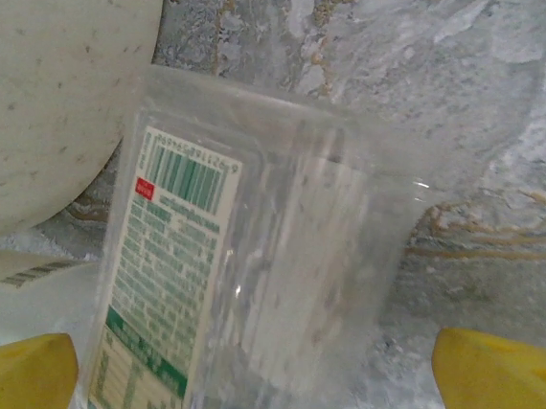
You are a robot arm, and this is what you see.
<question>Fingertips to the green-and-white label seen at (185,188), what's the distance? [m] Roughly is fine.</question>
<answer>0.05 m</answer>
